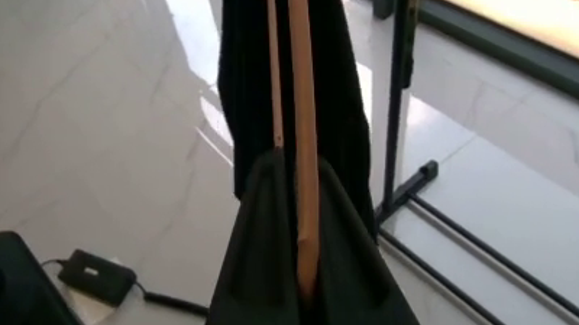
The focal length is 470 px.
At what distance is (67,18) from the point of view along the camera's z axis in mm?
1808

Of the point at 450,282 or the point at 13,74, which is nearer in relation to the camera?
the point at 450,282

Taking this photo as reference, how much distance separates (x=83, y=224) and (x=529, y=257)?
1.058m

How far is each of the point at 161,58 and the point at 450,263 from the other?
1.081m

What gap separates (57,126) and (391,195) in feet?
3.438

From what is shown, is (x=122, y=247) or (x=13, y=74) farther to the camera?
(x=13, y=74)

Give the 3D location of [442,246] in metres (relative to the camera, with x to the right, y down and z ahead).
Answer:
(0.330, 0.184, 1.046)

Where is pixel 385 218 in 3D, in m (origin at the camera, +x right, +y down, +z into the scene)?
(0.221, 0.132, 1.111)

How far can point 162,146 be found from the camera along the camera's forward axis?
1308 mm

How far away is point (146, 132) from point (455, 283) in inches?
35.63

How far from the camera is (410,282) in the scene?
3.324 ft

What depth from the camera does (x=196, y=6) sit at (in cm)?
168.0

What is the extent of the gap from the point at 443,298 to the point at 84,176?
38.67 inches

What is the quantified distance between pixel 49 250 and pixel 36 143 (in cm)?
41.1

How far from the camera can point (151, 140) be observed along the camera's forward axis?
1326 mm

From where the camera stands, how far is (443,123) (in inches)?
48.80

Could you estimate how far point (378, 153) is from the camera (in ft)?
4.043

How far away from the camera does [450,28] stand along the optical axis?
4.636 feet

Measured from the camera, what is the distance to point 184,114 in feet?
4.487

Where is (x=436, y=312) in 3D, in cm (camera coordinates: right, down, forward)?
(29.4, 30.4, 96.3)
